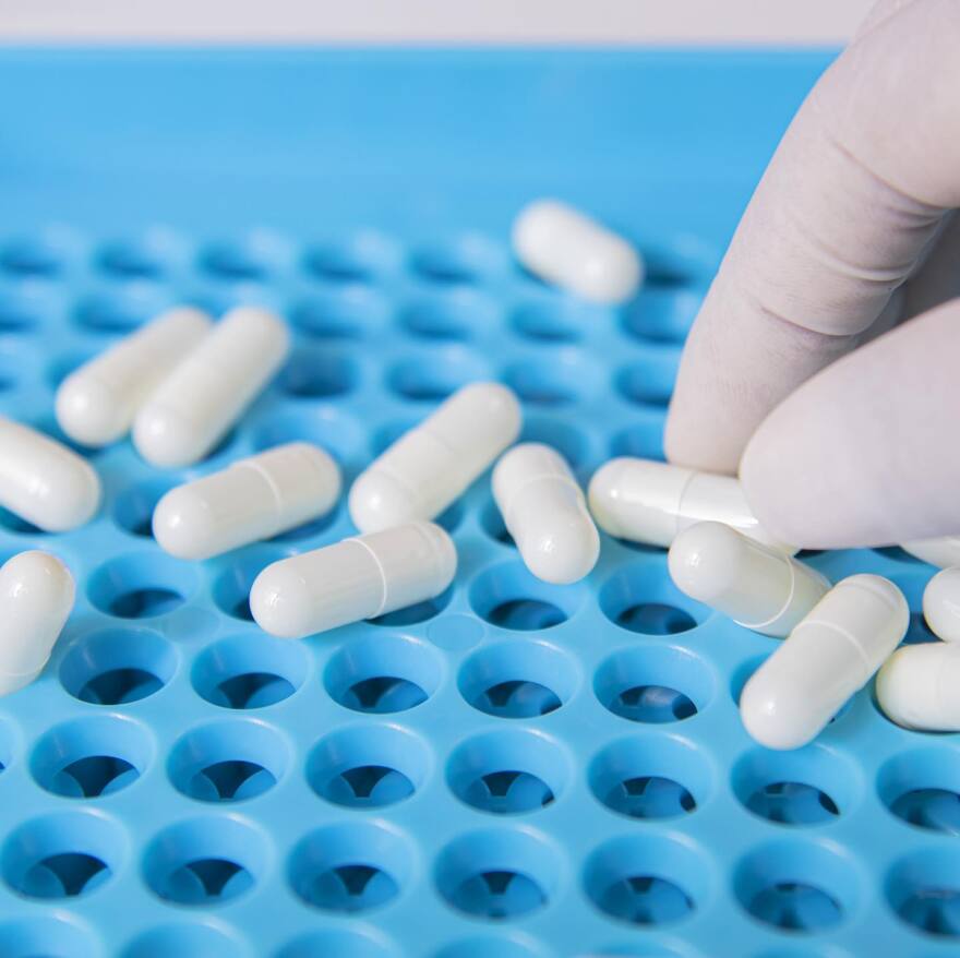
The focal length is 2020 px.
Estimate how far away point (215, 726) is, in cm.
18.6
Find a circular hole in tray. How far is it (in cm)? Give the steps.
Pixel: (499, 874)
Opposite edges: (436, 876), (561, 870)
Size in pixels = sqrt((561 - 436)^2 + (876 - 870)^2) = 125 px
True size: about 1.1 cm
Distance from the camera = focal length * true size / size in pixels = 2020 * 1.1 / 125 = 17.8 cm
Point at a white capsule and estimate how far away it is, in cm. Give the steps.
Pixel: (352, 579)
Opposite edges: (250, 610), (455, 551)
Size in pixels = sqrt((455 - 250)^2 + (610 - 551)^2) = 213 px
True size: about 2.0 cm
Distance from the camera = focal length * true size / size in pixels = 2020 * 2.0 / 213 = 19.0 cm
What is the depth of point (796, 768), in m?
0.183
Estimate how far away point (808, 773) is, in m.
0.183
